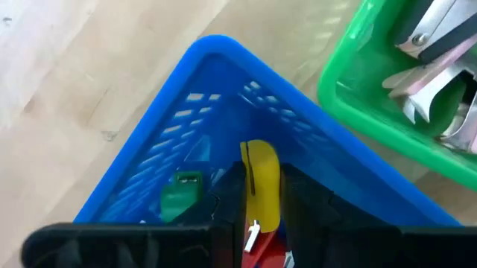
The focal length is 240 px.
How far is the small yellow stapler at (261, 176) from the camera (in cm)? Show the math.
Real size: about 3.9 cm
Edges: (259, 140), (266, 232)
Apparent size = sqrt((266 - 259)^2 + (232 - 140)^2) = 92 px
Depth = focal length * real size / apparent size = 240 * 3.9 / 92 = 10.2 cm
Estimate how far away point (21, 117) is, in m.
0.13
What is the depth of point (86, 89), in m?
0.12
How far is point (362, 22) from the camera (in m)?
0.06
